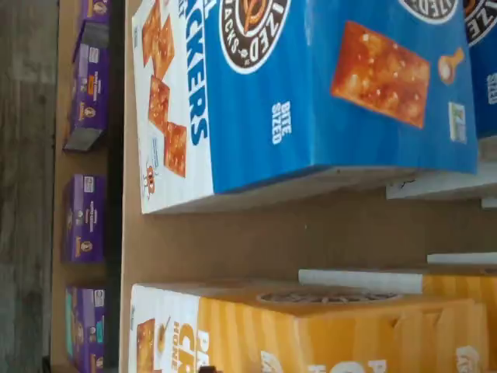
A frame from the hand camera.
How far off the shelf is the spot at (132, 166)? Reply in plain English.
It's 0.0 cm up.
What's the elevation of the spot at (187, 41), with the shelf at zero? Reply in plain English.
Its height is 11.4 cm.
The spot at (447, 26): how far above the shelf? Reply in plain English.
It's 21.9 cm up.
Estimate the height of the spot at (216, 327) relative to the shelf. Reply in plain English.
It's 15.4 cm up.
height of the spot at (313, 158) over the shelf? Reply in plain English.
Its height is 21.1 cm.
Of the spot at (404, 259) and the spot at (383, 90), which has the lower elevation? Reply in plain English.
The spot at (404, 259) is lower.
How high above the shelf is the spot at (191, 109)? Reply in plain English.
Its height is 11.4 cm.
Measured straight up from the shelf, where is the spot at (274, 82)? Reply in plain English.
It's 19.1 cm up.
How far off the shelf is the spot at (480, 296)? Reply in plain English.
It's 16.8 cm up.
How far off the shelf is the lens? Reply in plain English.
It's 32.3 cm up.
